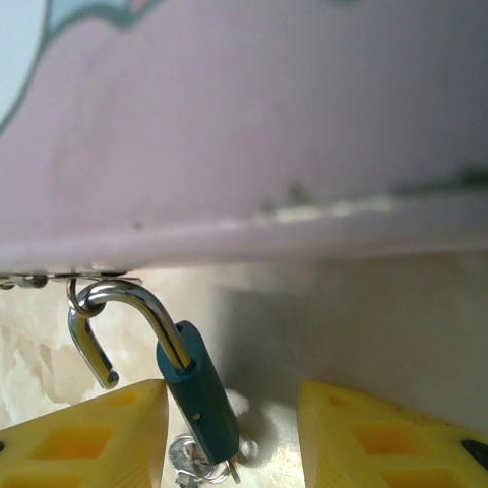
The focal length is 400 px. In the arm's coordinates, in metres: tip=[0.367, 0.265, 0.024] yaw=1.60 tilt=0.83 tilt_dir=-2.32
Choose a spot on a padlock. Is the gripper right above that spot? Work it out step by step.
Padlock: at (202, 402)
Spot straight below the gripper: (233, 399)
Error right in the image ≈ -0.004 m
Error up in the image ≈ 0.000 m
Image right, in the arm's axes = (cos(yaw), sin(yaw)) = (cos(1.60), sin(1.60)) = (-0.029, 1.000)
Image up, in the arm's axes = (-sin(yaw), cos(yaw)) = (-1.000, -0.029)
Move = error right × image right + error up × image up = -0.004 × (-0.029, 1.000) + 0.000 × (-1.000, -0.029) = (0.000, -0.004) m
Goal = tip + move = (0.367, 0.265) + (0.000, -0.004) = (0.367, 0.261) m
Length of the move = √(0.000² + (-0.004)²) = 0.004 m
Lined up (within 0.02 m)? 0.004 < 0.02, so yes
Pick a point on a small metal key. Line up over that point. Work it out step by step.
Small metal key: at (181, 453)
Spot straight below the gripper: (233, 399)
Error right in the image ≈ -0.025 m
Error up in the image ≈ -0.021 m
Image right, in the arm's axes = (cos(yaw), sin(yaw)) = (cos(1.60), sin(1.60)) = (-0.029, 1.000)
Image up, in the arm's axes = (-sin(yaw), cos(yaw)) = (-1.000, -0.029)
Move = error right × image right + error up × image up = -0.025 × (-0.029, 1.000) + (-0.021) × (-1.000, -0.029) = (0.022, -0.024) m
Goal = tip + move = (0.367, 0.265) + (0.022, -0.024) = (0.389, 0.241) m
Length of the move = √(0.022² + (-0.024)²) = 0.033 m
Lined up before moving (within 0.02 m)? 0.033 ≥ 0.02, so no
